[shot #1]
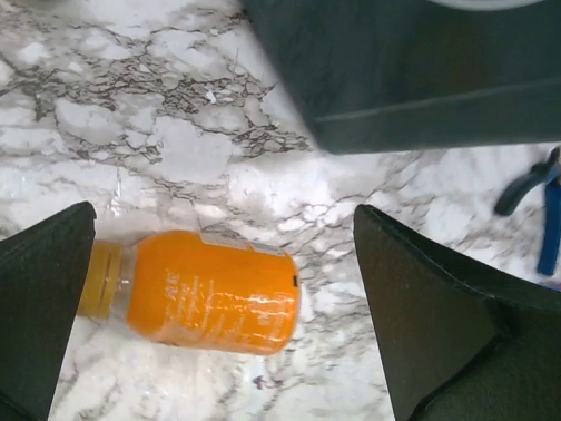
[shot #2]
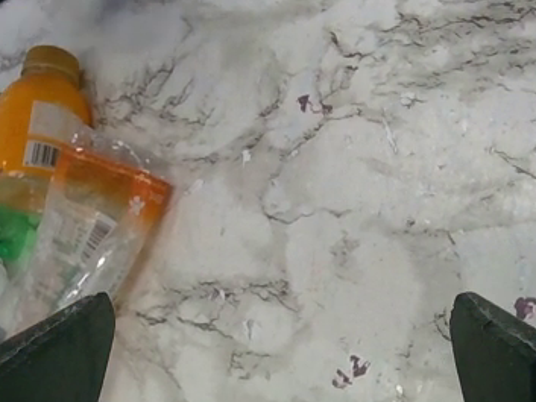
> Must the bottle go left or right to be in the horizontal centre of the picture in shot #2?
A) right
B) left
A
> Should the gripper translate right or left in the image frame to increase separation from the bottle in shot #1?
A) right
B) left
A
